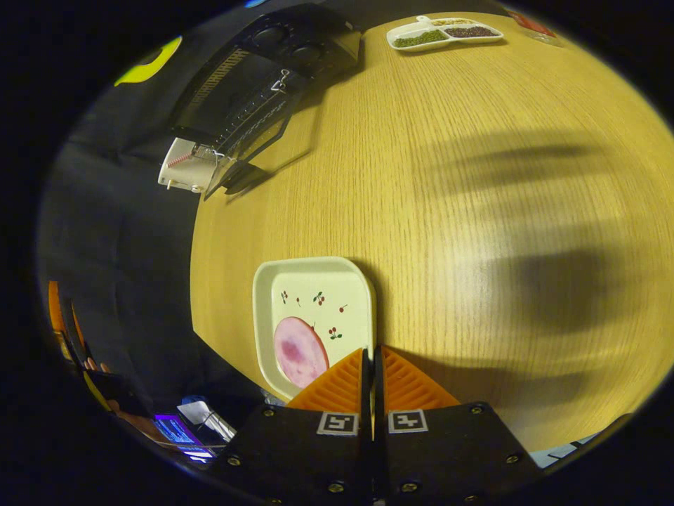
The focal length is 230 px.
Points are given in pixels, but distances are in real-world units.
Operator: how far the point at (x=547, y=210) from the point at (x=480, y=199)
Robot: 4.2cm
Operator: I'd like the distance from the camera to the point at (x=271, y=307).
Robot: 22.0cm
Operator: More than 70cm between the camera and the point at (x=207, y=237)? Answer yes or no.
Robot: no
